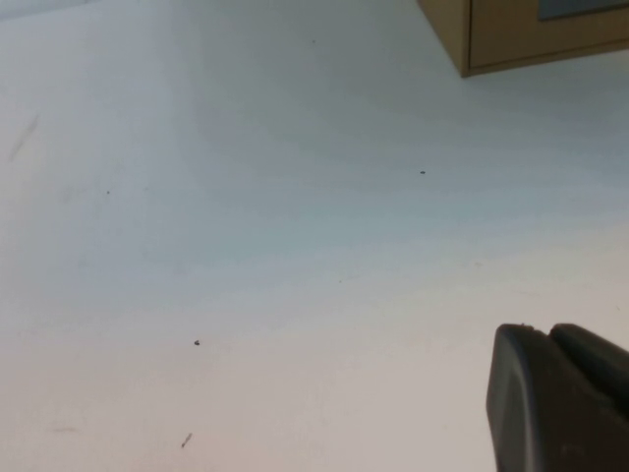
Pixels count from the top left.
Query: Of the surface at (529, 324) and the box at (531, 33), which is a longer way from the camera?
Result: the box at (531, 33)
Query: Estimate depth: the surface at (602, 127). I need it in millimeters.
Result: 360 millimeters
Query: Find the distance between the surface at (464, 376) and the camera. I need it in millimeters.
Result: 248 millimeters
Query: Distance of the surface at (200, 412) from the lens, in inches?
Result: 9.9 inches
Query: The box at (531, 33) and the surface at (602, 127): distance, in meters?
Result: 0.088 meters
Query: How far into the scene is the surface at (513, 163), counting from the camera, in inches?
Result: 13.6 inches
